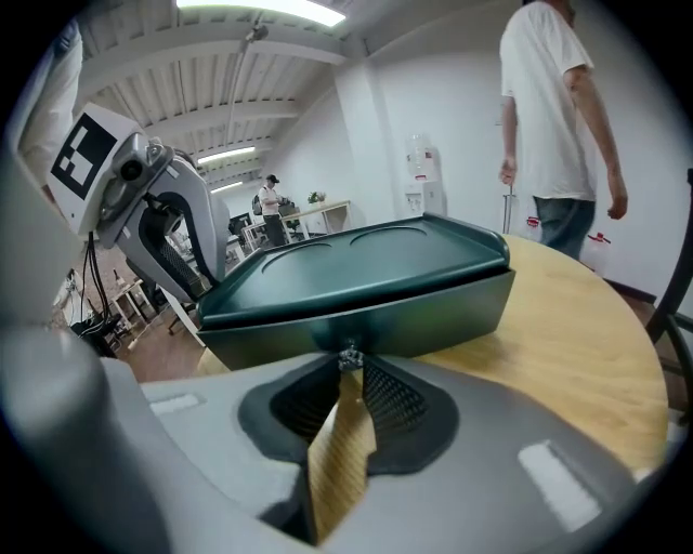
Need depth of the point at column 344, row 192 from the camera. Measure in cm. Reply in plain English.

From where the picture was taken, the point at column 344, row 192 is about 252 cm away.

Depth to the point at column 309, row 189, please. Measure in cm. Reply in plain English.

Measured from the camera, the point at column 309, row 189 is 321 cm away.

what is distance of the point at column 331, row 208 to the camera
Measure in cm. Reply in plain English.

The range from the camera to the point at column 331, row 208 is 241 cm.

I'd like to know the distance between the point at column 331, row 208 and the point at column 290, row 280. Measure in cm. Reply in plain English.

Between the point at column 331, row 208 and the point at column 290, row 280, the distance is 253 cm.

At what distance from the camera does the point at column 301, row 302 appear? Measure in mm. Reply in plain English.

The distance from the camera to the point at column 301, row 302 is 107 mm.

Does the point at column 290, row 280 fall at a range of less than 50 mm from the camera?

No.

